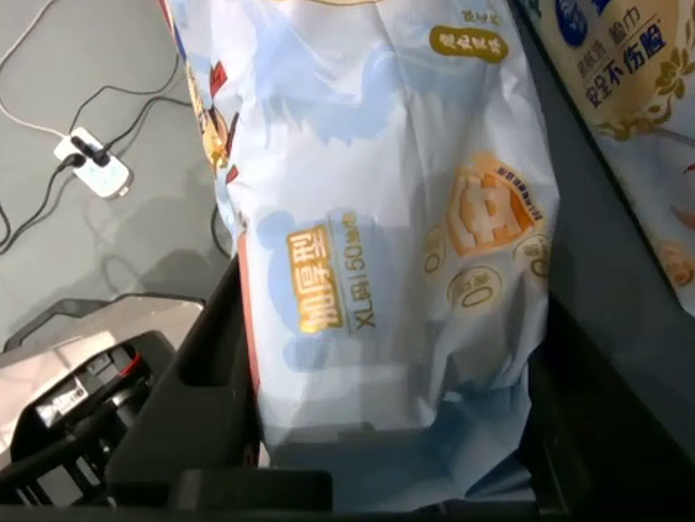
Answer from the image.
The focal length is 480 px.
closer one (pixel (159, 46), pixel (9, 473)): Pixel (9, 473).
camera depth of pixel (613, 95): 19 cm.
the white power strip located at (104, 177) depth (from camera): 121 cm.
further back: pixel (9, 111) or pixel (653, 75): Pixel (9, 111).
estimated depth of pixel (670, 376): 21 cm.
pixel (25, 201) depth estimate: 120 cm.
